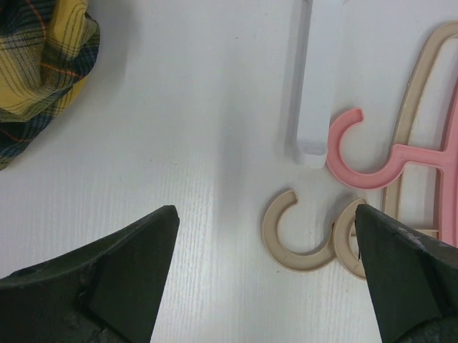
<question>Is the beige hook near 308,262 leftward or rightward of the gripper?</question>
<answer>It's right for the beige hook near 308,262.</answer>
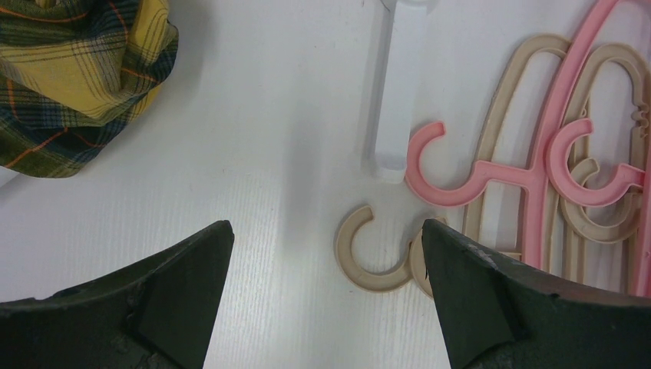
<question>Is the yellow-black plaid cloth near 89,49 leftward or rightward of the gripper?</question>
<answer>It's left for the yellow-black plaid cloth.</answer>
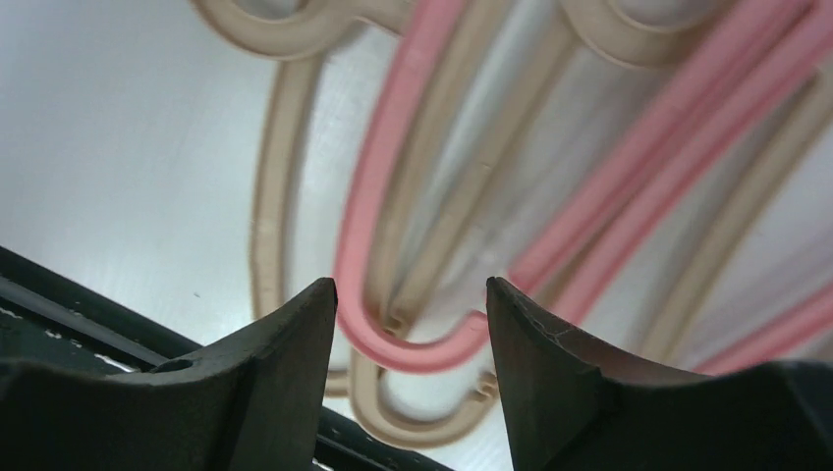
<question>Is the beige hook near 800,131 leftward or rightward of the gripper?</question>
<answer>It's right for the beige hook near 800,131.</answer>
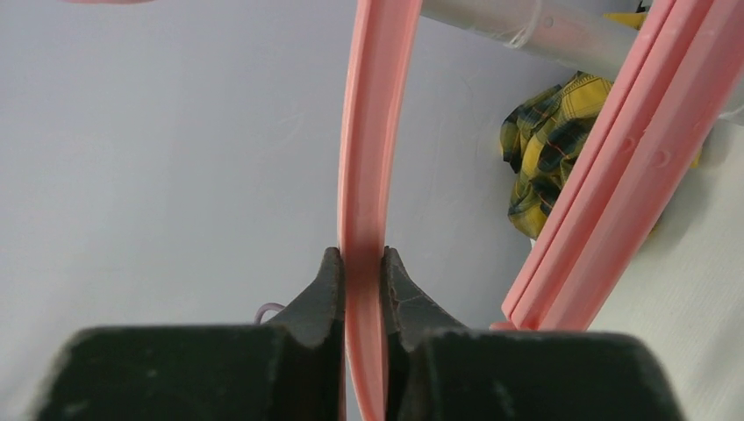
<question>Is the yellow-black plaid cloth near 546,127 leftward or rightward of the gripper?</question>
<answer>It's right for the yellow-black plaid cloth.</answer>
